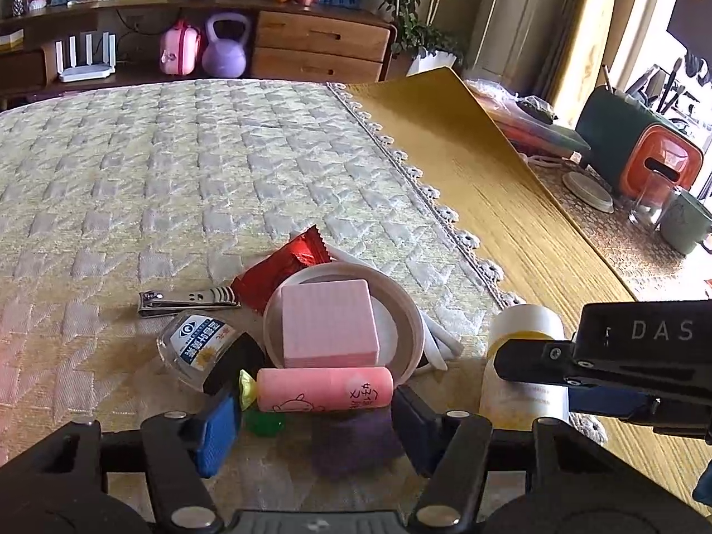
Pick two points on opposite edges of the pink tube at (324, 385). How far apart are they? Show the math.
Actual span ≈ 1.6 cm
Edge pixels: (324, 368), (325, 412)
Span in pixels = sqrt((325 - 324)^2 + (412 - 368)^2) = 44 px
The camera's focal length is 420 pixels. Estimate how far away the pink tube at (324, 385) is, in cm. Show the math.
Depth = focal length * actual span / span in pixels = 420 * 1.6 / 44 = 15.3 cm
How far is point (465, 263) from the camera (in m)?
0.292
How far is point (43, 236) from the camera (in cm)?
24.0
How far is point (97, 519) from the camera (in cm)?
5.3
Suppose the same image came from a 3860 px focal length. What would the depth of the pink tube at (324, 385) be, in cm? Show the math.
Depth = focal length * actual span / span in pixels = 3860 * 1.6 / 44 = 140.4 cm
